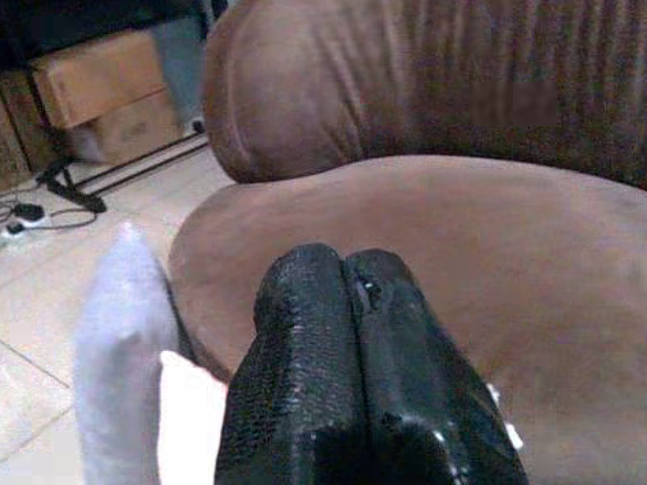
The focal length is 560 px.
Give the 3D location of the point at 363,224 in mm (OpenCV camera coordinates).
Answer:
(45, -20, 636)

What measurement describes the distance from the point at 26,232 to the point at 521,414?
5.347 ft

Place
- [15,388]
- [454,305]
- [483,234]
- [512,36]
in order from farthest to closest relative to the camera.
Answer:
[15,388] → [512,36] → [483,234] → [454,305]

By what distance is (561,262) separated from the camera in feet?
1.794

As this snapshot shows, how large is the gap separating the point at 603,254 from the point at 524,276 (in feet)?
0.308

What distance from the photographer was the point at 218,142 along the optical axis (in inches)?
33.10

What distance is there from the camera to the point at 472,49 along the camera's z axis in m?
0.797

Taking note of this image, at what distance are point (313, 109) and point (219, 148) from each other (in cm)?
15.6

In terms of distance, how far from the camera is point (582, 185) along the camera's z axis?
2.359 feet

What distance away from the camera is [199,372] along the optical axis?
22.51 inches

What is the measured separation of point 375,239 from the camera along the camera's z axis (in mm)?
606

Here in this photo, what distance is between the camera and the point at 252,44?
80.1 centimetres

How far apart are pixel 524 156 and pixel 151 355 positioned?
1.888 feet

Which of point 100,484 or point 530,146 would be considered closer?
point 100,484

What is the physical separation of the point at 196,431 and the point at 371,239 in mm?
264

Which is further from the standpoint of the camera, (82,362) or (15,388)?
(15,388)

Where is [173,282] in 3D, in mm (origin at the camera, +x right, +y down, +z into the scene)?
(-186, 49, 678)

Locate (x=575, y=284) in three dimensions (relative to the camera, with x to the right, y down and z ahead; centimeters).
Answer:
(23.0, 3.9, 51.7)

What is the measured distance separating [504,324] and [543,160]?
390 millimetres

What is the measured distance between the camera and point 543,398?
1.420ft

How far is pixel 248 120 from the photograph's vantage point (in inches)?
32.05

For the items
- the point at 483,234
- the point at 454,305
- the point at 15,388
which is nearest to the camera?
the point at 454,305

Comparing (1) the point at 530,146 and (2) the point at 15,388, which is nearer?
(1) the point at 530,146
